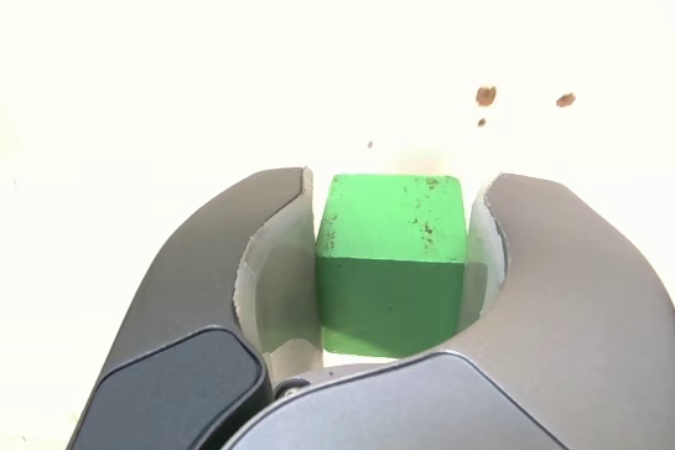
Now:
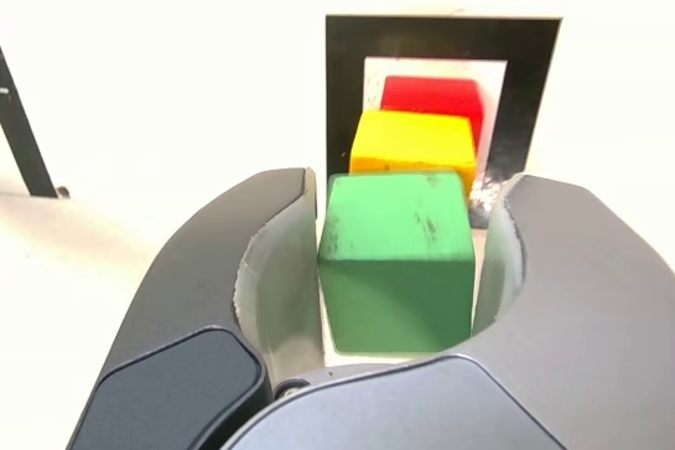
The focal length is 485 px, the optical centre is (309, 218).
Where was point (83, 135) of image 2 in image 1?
out of view
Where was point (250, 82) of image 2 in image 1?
out of view
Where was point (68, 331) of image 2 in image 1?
[12, 167]
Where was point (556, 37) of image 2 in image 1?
out of view
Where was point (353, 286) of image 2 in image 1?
moved
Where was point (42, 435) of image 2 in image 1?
out of view
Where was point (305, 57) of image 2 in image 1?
out of view
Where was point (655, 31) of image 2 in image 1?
out of view
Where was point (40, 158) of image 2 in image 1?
out of view
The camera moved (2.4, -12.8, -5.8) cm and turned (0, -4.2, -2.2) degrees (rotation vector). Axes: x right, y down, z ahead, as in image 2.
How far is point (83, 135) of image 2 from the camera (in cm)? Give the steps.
Match in image 1: out of view, so can't triangulate
Depth ≈ 27.1 cm
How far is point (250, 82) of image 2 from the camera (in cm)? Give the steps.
Match in image 1: out of view, so can't triangulate
Depth ≈ 23.6 cm
